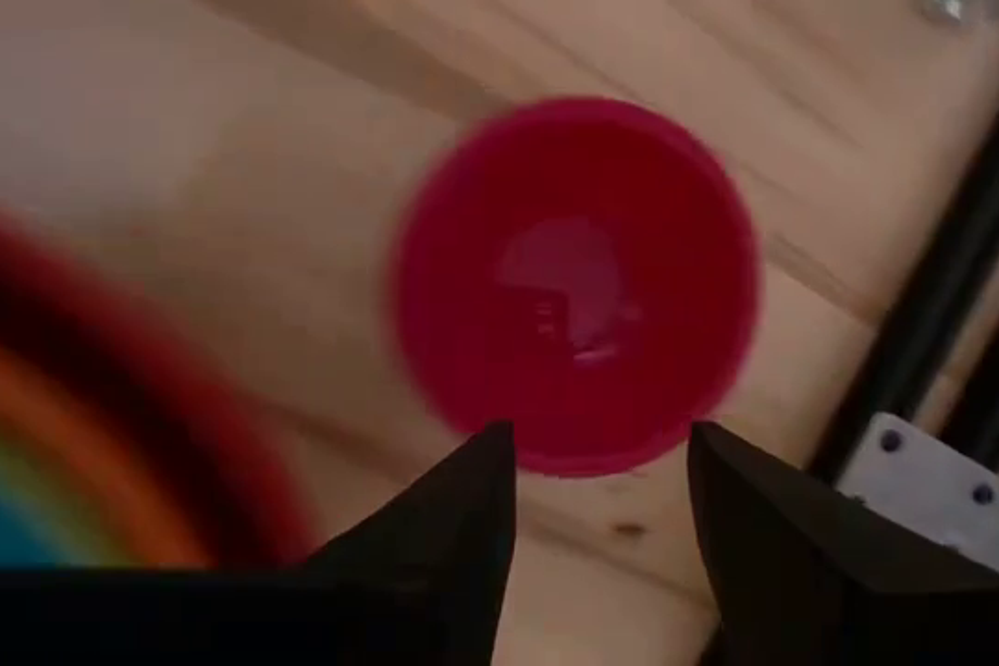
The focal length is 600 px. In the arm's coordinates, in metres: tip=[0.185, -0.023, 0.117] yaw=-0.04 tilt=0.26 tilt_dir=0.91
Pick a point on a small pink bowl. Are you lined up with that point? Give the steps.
Small pink bowl: pixel (578, 287)
Going straight down, the gripper lands at: (534, 348)
Gap right in the image: about 0.016 m
Gap up in the image: about 0.021 m
Image right, in the arm's axes = (cos(yaw), sin(yaw)) = (cos(-0.04), sin(-0.04)) = (0.999, -0.040)
Image up, in the arm's axes = (-sin(yaw), cos(yaw)) = (0.040, 0.999)
Move = gap right * image right + gap up * image up = 0.016 * (0.999, -0.040) + 0.021 * (0.040, 0.999) = (0.017, 0.020) m
New position = tip + move = (0.185, -0.023) + (0.017, 0.020) = (0.202, -0.003) m
Distance to move = sqrt(0.017^2 + 0.020^2) = 0.026 m
Lined up (within 0.02 m)? 0.026 >= 0.02, so no
